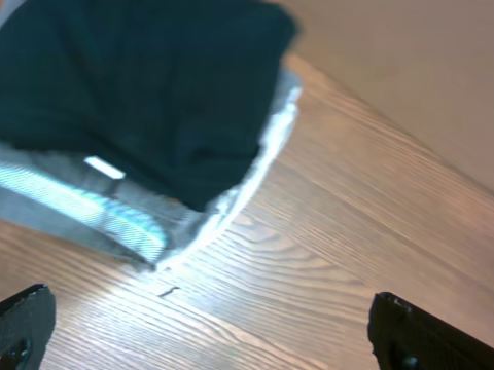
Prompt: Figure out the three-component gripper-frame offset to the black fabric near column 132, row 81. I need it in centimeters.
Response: 6.1cm left; 3.2cm up; 18.7cm forward

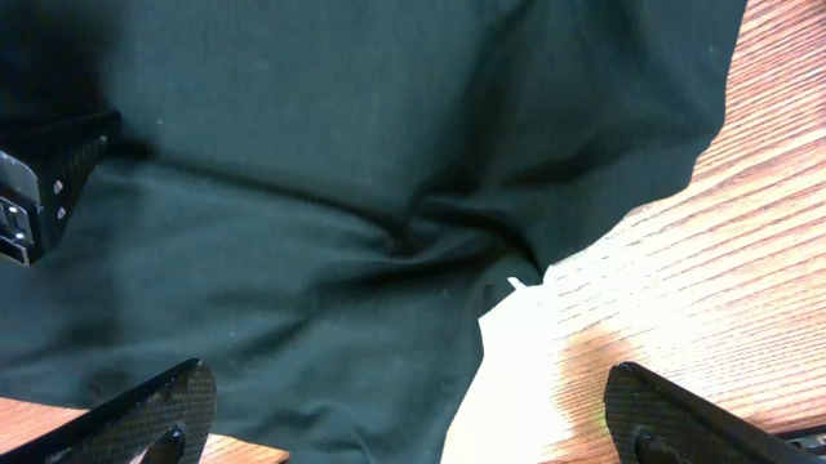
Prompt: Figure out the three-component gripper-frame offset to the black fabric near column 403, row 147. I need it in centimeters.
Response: 0.4cm left; 1.7cm up; 15.5cm forward

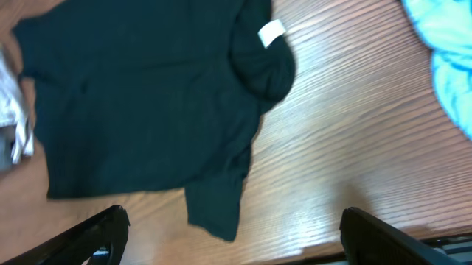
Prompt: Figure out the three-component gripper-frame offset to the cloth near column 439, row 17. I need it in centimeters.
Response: 24.5cm right; 7.8cm up; 24.6cm forward

